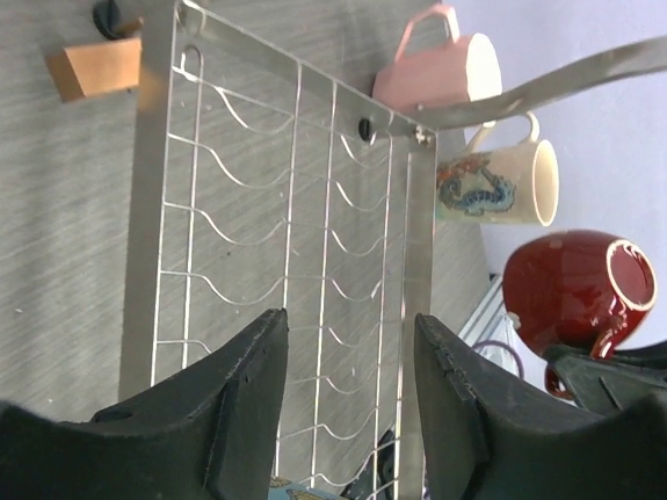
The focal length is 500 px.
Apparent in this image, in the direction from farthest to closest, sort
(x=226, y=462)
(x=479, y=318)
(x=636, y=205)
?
(x=479, y=318)
(x=636, y=205)
(x=226, y=462)

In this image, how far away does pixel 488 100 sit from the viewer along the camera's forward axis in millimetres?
417

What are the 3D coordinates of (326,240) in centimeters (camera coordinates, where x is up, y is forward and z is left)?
(0.8, 45.5, 0.6)

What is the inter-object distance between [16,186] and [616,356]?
0.405m

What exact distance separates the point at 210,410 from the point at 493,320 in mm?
761

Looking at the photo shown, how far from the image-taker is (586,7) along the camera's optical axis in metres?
0.583

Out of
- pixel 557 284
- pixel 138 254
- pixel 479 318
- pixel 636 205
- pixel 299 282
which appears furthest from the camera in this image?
pixel 479 318

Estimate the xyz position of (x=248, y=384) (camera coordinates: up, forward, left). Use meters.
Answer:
(-0.026, 0.096, 0.016)

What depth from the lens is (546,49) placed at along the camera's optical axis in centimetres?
62.7

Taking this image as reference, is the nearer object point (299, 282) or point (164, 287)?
point (164, 287)

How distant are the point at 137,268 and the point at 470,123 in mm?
308

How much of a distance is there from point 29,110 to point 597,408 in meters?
0.409

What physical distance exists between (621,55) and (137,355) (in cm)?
33.6

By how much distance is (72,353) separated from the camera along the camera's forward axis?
0.942ft

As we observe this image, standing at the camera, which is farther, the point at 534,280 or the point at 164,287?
the point at 534,280

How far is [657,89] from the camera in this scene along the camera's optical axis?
0.579m

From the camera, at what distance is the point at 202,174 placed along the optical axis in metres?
0.356

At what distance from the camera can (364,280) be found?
511mm

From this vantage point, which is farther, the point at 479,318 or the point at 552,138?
the point at 479,318

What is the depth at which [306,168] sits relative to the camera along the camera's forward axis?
44.1cm

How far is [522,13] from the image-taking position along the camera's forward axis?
0.623 m

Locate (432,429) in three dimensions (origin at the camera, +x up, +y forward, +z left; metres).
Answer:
(-0.039, 0.108, -0.022)

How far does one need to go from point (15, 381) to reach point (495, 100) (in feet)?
1.261
